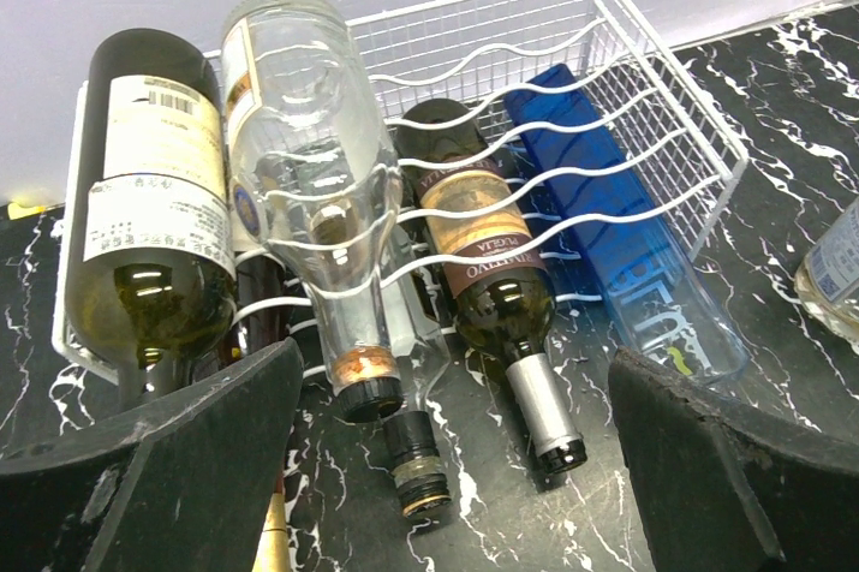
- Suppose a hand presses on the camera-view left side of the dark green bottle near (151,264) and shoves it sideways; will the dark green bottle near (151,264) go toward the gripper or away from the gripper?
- Toward the gripper
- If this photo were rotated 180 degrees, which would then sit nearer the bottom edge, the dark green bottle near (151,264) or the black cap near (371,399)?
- The dark green bottle
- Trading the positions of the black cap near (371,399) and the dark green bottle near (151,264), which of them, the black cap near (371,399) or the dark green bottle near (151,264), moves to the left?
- The black cap
